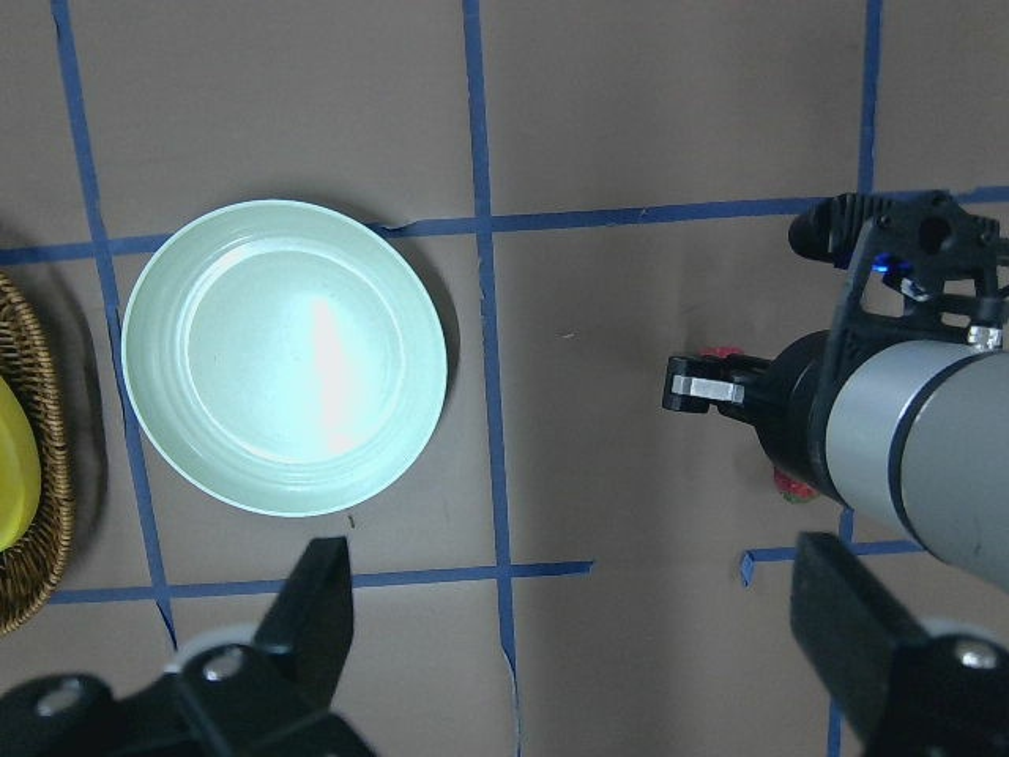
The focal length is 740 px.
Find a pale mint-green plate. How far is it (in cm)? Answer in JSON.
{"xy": [286, 369], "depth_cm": 47.1}
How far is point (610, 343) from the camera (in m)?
0.477
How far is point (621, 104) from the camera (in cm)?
44.4
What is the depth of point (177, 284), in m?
0.451
